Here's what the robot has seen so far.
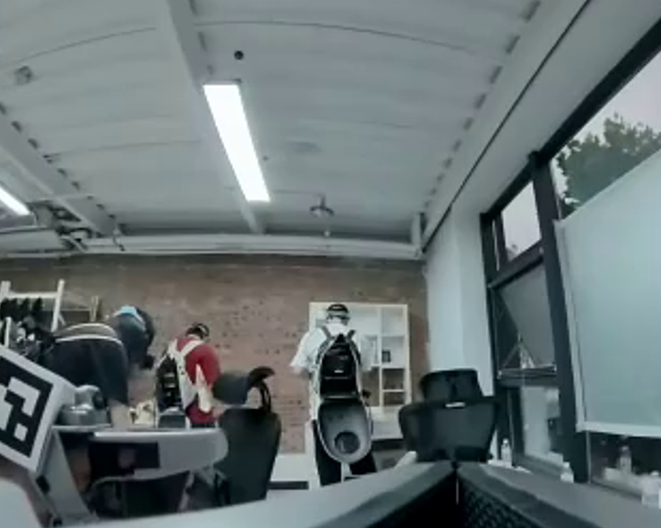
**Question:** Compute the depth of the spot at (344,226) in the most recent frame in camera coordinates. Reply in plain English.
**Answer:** That's 12.6 feet.

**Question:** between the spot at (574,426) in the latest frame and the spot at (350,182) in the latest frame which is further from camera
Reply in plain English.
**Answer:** I think the spot at (350,182) in the latest frame.

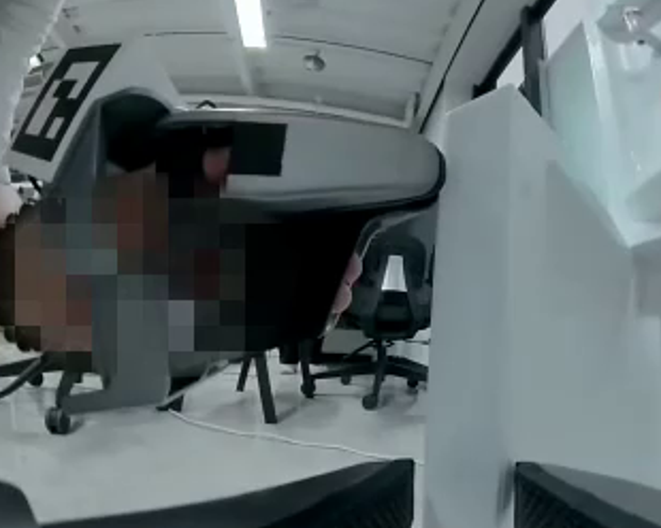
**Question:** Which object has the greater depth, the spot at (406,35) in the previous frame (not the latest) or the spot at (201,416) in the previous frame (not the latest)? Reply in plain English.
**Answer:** The more distant is the spot at (201,416) in the previous frame (not the latest).

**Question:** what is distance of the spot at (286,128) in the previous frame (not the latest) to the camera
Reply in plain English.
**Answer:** I'd estimate 8.1 feet.

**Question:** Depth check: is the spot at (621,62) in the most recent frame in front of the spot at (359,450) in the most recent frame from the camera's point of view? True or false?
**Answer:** True

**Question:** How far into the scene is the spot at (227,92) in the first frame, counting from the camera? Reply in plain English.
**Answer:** The camera is 5.6 feet from the spot at (227,92) in the first frame.

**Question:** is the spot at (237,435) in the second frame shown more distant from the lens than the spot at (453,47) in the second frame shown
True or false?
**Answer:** False

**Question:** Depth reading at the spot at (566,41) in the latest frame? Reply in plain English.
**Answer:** Around 4.3 feet.

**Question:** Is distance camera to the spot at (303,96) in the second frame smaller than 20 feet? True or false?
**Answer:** True

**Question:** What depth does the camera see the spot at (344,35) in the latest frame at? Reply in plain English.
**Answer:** Maybe 9.0 feet.

